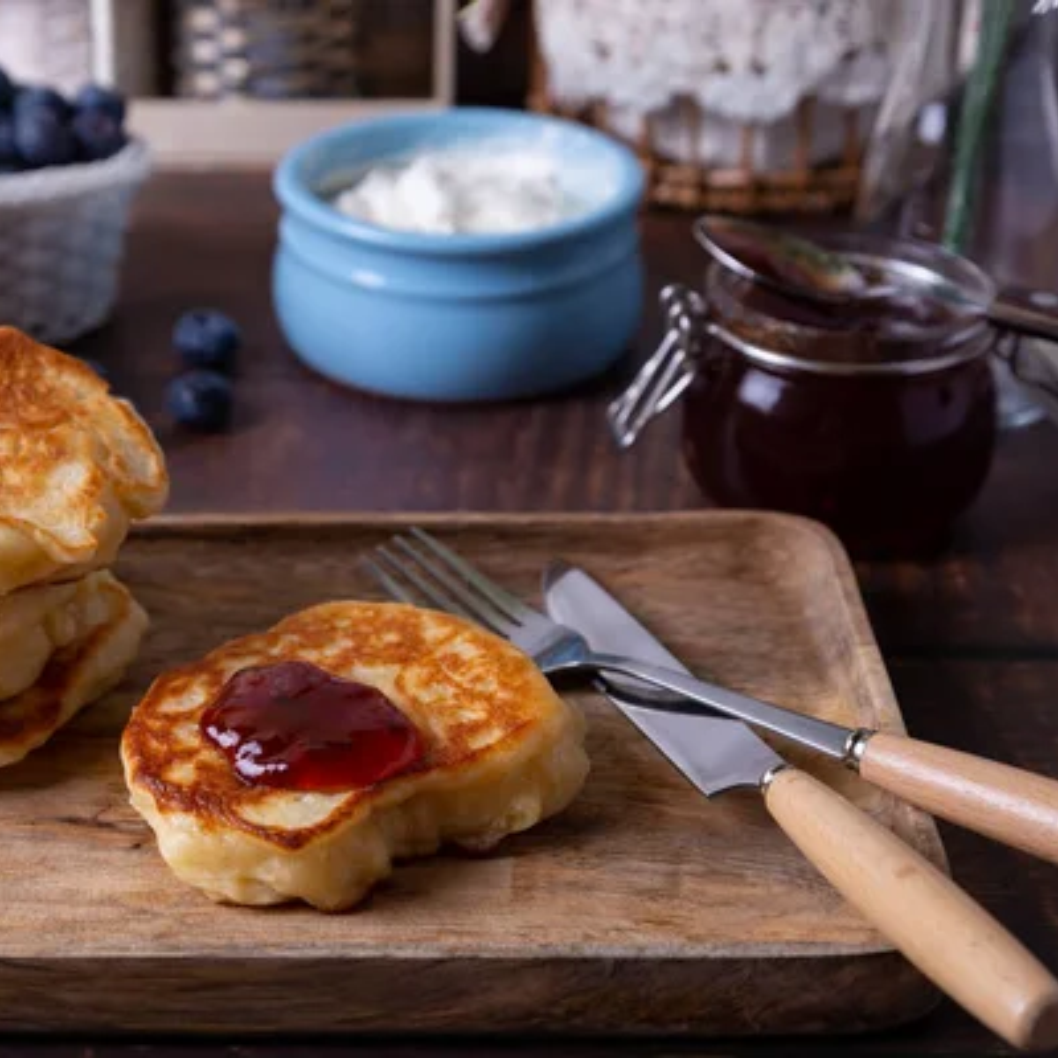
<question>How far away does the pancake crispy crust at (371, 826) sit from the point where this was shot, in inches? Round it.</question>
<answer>22 inches</answer>
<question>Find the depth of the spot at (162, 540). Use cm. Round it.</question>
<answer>66 centimetres</answer>
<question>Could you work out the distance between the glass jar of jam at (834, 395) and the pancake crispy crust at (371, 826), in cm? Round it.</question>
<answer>18 centimetres</answer>
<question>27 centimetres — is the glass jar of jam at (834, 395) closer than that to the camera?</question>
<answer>nope</answer>
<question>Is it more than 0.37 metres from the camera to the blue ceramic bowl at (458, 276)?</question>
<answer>yep</answer>
